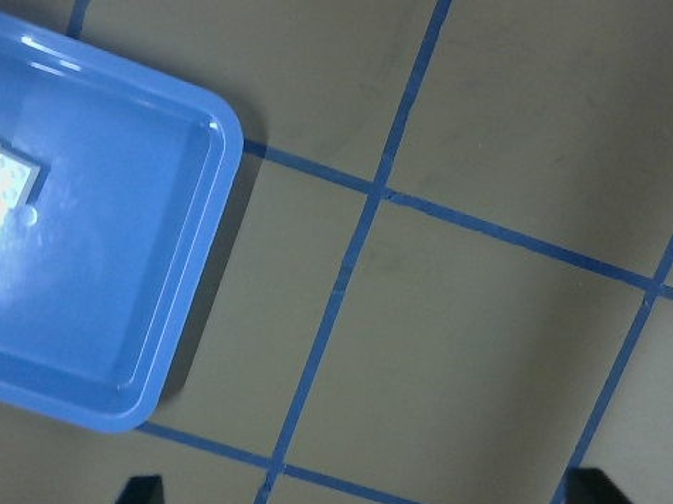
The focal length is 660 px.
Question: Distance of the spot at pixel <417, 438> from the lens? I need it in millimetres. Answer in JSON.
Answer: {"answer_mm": 538}

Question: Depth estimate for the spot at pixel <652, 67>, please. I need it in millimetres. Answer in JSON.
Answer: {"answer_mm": 514}

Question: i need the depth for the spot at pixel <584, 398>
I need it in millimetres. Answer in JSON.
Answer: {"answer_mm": 547}

